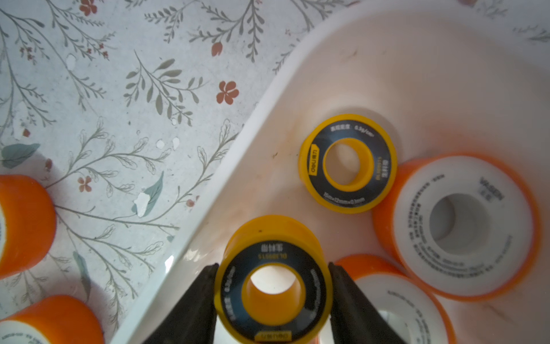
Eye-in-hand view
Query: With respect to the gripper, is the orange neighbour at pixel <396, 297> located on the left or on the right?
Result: right
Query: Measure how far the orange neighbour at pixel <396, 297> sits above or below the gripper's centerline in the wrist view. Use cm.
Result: 1.7 cm down
